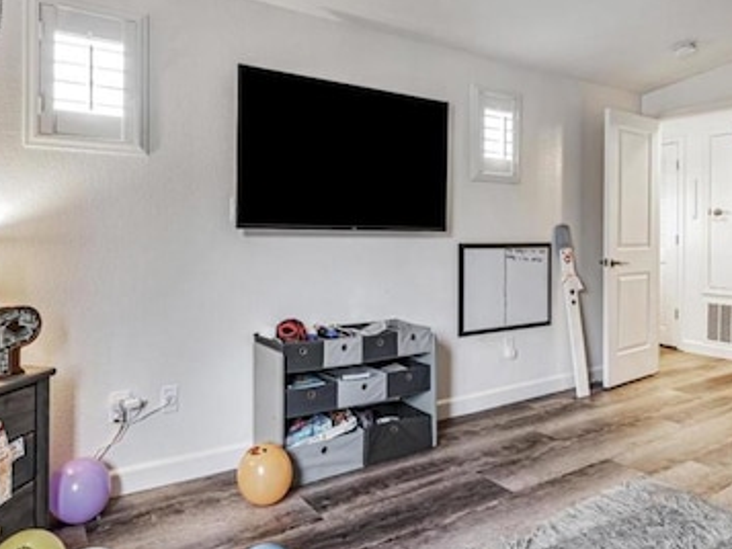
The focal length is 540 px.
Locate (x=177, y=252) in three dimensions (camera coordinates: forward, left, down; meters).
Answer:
(2.48, 0.89, -0.11)

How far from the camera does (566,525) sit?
7.47 feet

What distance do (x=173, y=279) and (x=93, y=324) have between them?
388 mm

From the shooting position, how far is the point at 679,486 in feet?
8.83

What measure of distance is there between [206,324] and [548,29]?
8.58 feet

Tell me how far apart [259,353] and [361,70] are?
1.65 m

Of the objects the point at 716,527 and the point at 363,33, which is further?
the point at 363,33

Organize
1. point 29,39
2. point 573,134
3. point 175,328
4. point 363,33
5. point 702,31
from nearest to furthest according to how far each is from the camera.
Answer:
point 29,39 → point 175,328 → point 363,33 → point 702,31 → point 573,134

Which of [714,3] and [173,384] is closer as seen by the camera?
[173,384]

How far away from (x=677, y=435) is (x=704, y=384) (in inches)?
54.4

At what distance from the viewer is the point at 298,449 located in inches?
101

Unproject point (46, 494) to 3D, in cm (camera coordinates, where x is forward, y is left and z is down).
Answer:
(201, 119, 81)

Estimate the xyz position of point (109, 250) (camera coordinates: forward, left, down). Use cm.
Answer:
(231, 113, -11)

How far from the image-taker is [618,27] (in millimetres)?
3297

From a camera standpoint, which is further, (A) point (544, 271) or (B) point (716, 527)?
(A) point (544, 271)

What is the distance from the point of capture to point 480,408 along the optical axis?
12.2 feet

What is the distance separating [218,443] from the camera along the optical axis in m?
2.67

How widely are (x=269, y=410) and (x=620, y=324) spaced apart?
9.60 feet

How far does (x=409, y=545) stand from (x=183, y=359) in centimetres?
125

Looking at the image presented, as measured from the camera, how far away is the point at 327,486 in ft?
8.47

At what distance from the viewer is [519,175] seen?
3.81 metres

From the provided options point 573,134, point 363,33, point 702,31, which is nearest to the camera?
point 363,33

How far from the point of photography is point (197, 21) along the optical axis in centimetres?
242
